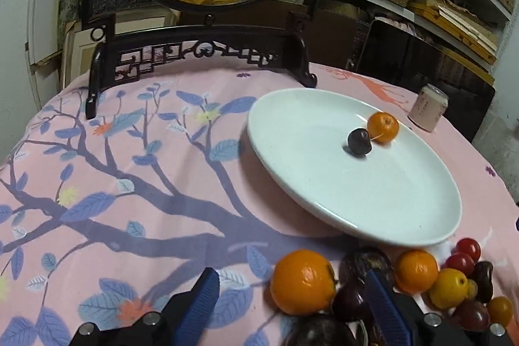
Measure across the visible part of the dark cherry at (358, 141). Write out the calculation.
Actual span ~ 3.3 cm
Opposite edges: (355, 129), (362, 156)
Apparent span = sqrt((362 - 355)**2 + (156 - 129)**2) = 28 px
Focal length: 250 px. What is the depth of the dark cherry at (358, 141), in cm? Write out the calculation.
Depth = focal length * actual span / apparent span = 250 * 3.3 / 28 = 29.5 cm
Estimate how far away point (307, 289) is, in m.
0.127
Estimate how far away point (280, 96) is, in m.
0.278
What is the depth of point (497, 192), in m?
0.349
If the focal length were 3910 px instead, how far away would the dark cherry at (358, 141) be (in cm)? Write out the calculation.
Depth = focal length * actual span / apparent span = 3910 * 3.3 / 28 = 460.8 cm
